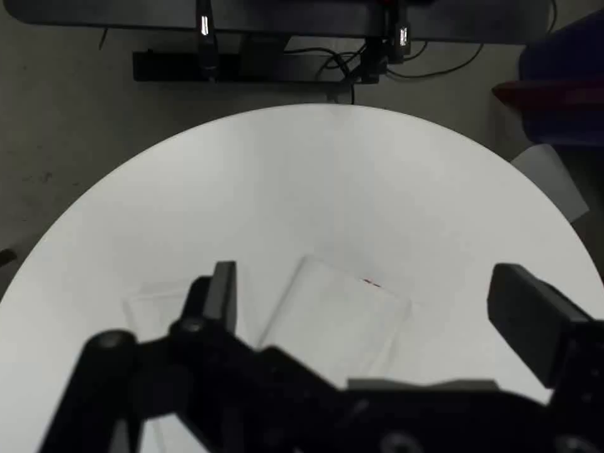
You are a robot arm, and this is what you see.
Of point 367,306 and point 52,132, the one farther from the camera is point 52,132.
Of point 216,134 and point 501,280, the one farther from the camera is point 216,134.
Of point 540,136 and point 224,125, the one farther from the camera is point 540,136.
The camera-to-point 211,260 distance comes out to 58 cm.
